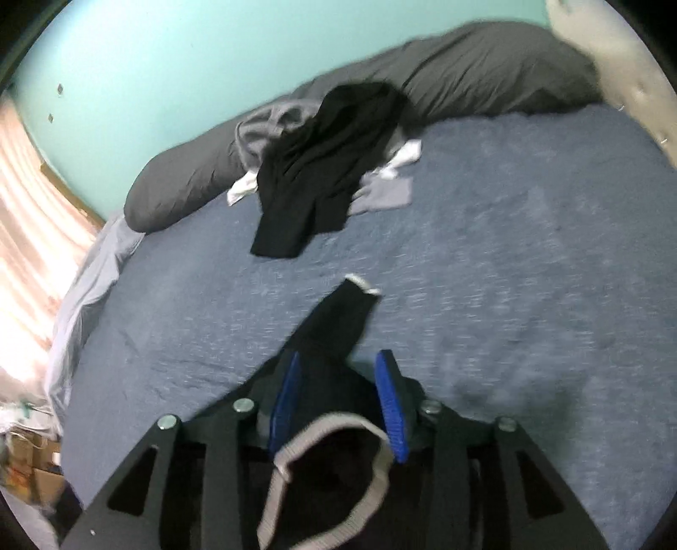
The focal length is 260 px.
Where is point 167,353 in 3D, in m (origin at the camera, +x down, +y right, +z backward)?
(0.123, -0.339, -0.425)

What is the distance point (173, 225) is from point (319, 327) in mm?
880

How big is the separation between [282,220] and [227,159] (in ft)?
1.33

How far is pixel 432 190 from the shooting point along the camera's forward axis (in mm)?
399

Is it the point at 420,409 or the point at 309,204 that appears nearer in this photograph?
the point at 420,409

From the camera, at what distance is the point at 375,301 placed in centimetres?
32.1

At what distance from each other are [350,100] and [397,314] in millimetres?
444

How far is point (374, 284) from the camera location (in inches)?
13.33

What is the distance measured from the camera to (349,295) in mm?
326

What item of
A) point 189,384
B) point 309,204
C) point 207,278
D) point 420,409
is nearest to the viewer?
point 420,409

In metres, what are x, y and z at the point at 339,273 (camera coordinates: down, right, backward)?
(-0.025, 0.001, -0.374)

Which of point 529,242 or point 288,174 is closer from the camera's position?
point 529,242

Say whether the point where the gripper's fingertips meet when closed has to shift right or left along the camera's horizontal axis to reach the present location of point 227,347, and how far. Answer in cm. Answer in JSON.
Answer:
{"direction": "left", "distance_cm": 17.4}

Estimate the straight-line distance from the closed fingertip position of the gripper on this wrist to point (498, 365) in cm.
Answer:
18.5

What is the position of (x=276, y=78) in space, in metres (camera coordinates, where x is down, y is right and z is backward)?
(-0.754, -0.221, -0.678)

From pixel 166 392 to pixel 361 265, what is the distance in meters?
0.40

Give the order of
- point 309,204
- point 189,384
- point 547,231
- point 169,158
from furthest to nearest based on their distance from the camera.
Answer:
1. point 169,158
2. point 309,204
3. point 189,384
4. point 547,231

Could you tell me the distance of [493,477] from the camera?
0.05 meters

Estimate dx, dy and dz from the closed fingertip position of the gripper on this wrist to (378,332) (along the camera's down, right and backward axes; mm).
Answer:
(12, 45, -168)

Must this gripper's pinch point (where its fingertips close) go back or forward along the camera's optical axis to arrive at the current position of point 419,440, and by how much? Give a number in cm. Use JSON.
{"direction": "back", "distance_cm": 5.9}

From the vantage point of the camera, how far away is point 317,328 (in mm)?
305

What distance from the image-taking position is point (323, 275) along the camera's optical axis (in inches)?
15.11

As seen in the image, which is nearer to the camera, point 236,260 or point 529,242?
point 529,242

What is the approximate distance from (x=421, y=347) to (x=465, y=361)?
5.1cm

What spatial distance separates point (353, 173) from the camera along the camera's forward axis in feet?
1.51

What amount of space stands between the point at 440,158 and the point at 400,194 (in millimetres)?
139

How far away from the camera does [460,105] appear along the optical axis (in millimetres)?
454
